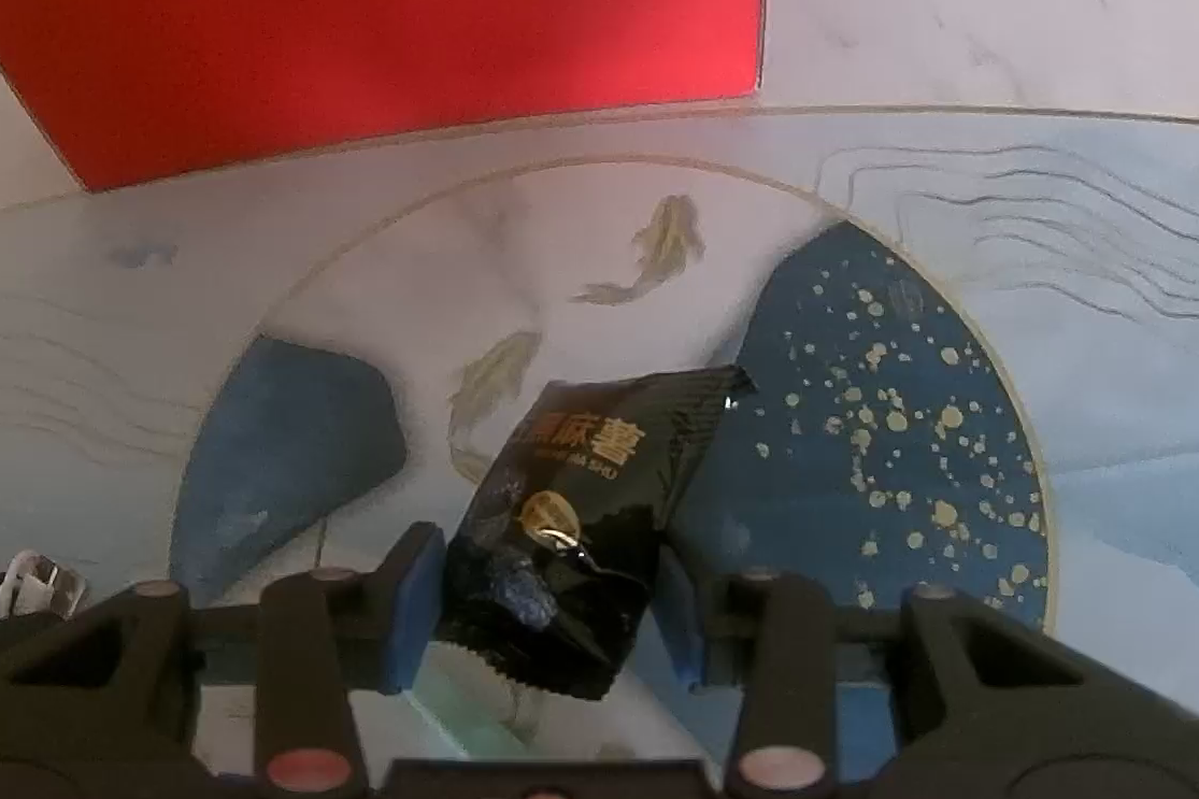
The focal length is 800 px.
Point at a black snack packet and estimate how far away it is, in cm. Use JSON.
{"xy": [582, 510], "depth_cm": 13.2}
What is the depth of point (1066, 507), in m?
0.183
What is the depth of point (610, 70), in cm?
26.5
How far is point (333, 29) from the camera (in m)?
0.243
